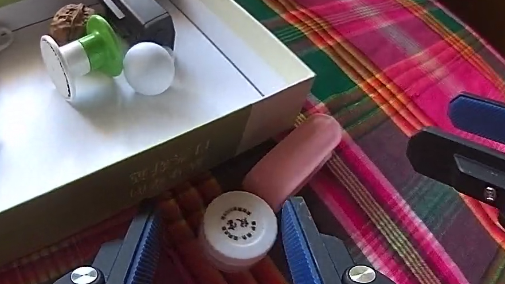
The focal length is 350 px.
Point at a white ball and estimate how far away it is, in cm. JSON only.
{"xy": [149, 70], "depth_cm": 16.1}
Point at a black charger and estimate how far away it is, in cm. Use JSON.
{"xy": [135, 11], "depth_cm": 17.7}
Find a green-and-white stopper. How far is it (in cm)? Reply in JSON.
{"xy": [83, 63], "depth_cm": 15.4}
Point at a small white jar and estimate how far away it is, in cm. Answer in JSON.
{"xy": [239, 230], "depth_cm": 11.7}
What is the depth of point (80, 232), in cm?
12.5
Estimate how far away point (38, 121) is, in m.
0.153
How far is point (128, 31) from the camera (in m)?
0.186
